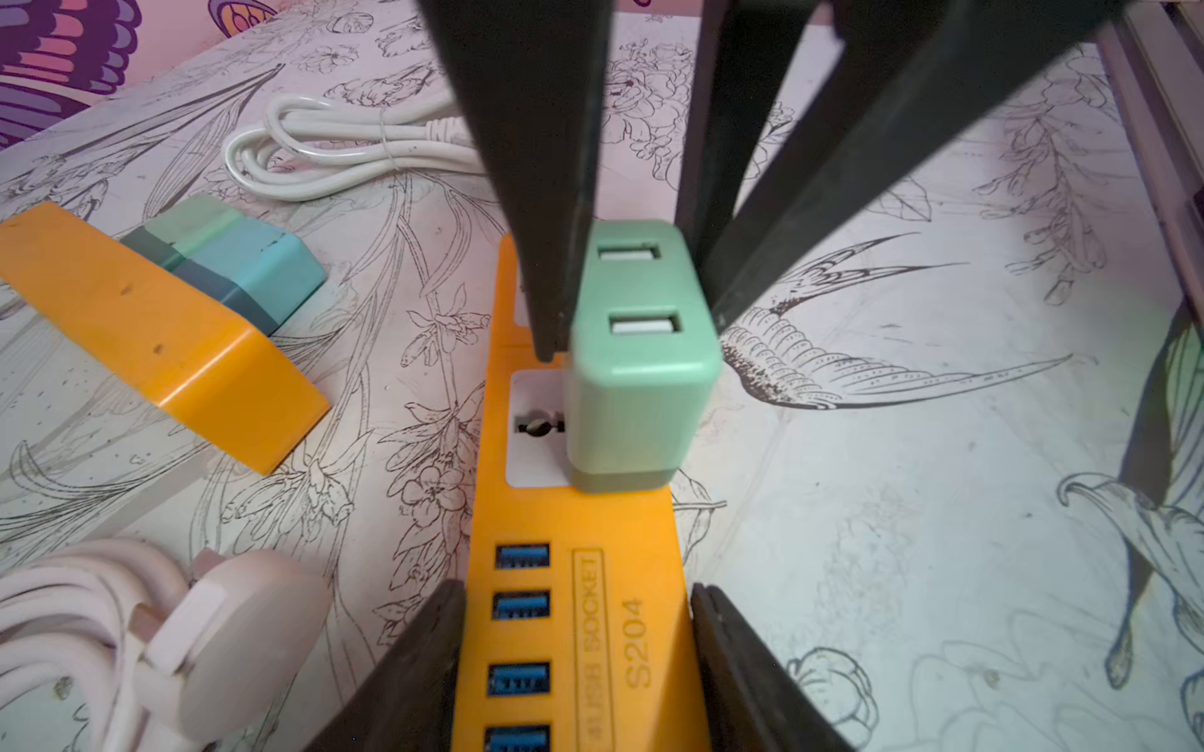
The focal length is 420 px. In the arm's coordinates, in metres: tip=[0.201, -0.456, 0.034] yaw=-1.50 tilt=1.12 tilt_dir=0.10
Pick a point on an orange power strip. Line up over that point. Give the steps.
Orange power strip: at (579, 659)
Spot straight below the gripper: (583, 606)
Error right in the picture ≈ 0.000 m
Error up in the picture ≈ -0.011 m
Picture right, in the arm's axes = (cos(yaw), sin(yaw)) = (cos(-1.50), sin(-1.50)) = (0.071, -0.997)
Picture up, in the arm's axes = (-sin(yaw), cos(yaw)) = (0.997, 0.071)
Move = error right × picture right + error up × picture up = 0.000 × (0.071, -0.997) + (-0.011) × (0.997, 0.071) = (-0.011, -0.001) m
Target = tip + move = (0.201, -0.456) + (-0.011, -0.001) = (0.190, -0.457) m
Distance to move = √((-0.011)² + (-0.001)²) = 0.011 m
Lined up before moving (within 0.02 m)? 0.011 < 0.02, so yes
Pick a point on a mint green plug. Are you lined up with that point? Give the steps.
Mint green plug: at (646, 356)
Spot straight below the gripper: (583, 606)
Error right in the picture ≈ 0.015 m
Error up in the picture ≈ 0.027 m
Picture right, in the arm's axes = (cos(yaw), sin(yaw)) = (cos(-1.50), sin(-1.50)) = (0.071, -0.997)
Picture up, in the arm's axes = (-sin(yaw), cos(yaw)) = (0.997, 0.071)
Move = error right × picture right + error up × picture up = 0.015 × (0.071, -0.997) + 0.027 × (0.997, 0.071) = (0.028, -0.013) m
Target = tip + move = (0.201, -0.456) + (0.028, -0.013) = (0.229, -0.469) m
Distance to move = √(0.028² + (-0.013)²) = 0.031 m
Lined up (within 0.02 m)? 0.031 ≥ 0.02, so no
